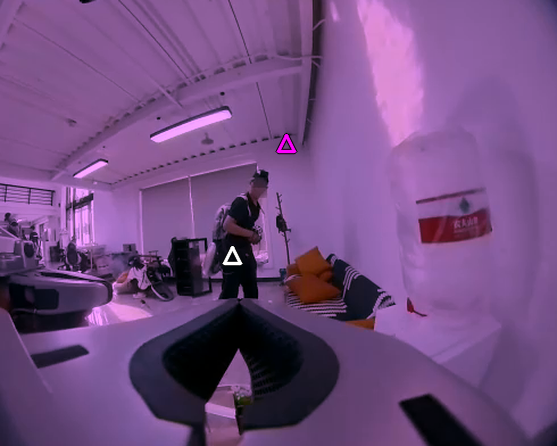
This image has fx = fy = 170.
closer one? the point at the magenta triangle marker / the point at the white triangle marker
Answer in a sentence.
The point at the white triangle marker is closer to the camera.
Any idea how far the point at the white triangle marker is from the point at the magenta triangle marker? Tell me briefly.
~2.65 m
